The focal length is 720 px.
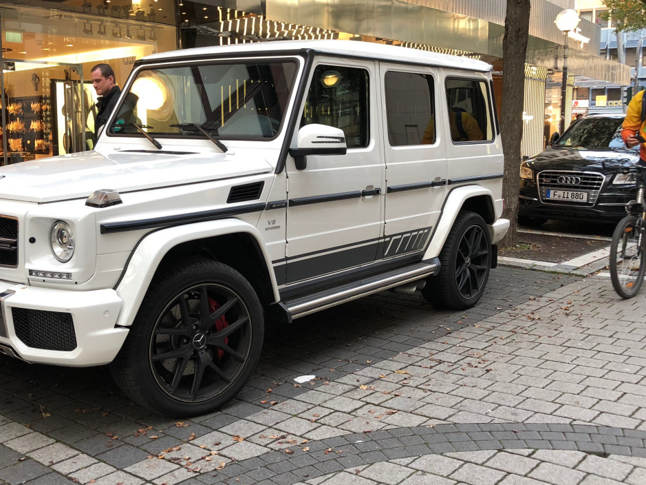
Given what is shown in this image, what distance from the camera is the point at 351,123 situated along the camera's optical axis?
506cm

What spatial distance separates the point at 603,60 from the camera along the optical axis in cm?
3144

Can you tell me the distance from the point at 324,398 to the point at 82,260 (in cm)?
174

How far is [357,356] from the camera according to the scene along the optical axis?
17.1 feet

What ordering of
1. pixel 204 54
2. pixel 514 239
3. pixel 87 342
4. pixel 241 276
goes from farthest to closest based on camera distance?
pixel 514 239 → pixel 204 54 → pixel 241 276 → pixel 87 342

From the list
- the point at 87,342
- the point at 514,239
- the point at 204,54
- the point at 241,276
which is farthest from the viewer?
the point at 514,239

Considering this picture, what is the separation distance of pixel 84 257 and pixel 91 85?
901cm

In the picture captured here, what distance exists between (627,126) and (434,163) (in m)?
2.77

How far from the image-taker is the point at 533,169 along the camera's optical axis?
11008 millimetres

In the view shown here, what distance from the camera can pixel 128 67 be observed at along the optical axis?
461 inches

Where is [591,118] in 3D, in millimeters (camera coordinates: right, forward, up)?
(4414, 12102, 2039)

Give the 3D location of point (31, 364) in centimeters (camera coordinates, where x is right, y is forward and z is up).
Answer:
(-198, 484, -83)

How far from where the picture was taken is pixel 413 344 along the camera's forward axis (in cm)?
554

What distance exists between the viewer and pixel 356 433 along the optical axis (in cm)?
389

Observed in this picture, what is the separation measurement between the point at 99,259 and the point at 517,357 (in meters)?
3.13

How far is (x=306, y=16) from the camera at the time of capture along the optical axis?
13365 mm

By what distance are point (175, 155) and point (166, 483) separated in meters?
2.05

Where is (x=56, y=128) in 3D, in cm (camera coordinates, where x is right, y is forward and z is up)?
(-422, 1120, 180)

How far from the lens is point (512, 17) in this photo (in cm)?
970

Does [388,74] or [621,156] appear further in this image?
[621,156]

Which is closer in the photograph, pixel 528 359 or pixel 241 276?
pixel 241 276

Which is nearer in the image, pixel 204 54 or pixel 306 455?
pixel 306 455

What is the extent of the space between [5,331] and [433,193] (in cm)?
355
